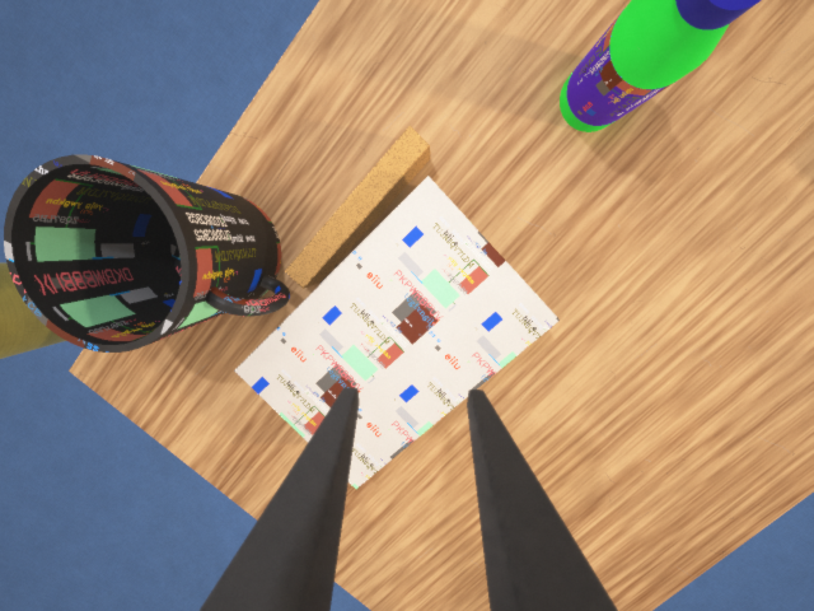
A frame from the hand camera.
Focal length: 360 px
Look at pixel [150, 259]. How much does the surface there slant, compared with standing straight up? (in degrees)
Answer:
2
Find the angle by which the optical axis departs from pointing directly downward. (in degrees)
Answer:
11
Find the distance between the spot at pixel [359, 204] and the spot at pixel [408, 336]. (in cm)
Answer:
9.5
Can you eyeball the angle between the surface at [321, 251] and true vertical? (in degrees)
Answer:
90
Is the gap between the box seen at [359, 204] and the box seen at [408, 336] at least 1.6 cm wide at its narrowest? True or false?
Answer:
false
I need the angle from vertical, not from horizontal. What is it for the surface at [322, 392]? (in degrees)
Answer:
90
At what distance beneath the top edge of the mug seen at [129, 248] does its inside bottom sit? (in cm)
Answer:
10.9
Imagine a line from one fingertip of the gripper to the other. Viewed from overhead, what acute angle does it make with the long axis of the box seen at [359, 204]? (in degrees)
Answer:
47
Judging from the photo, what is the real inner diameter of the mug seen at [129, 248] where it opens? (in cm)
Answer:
9.1
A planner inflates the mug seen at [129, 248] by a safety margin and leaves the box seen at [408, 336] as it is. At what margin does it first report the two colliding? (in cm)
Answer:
0.7
